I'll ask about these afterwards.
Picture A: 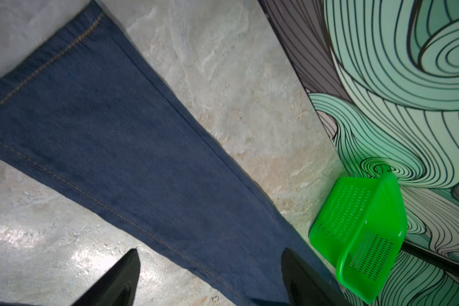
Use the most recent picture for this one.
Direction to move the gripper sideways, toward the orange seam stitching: left.
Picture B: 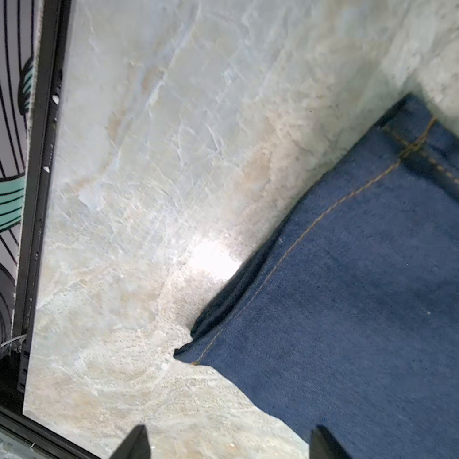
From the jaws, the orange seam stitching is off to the right as seen in the photo.
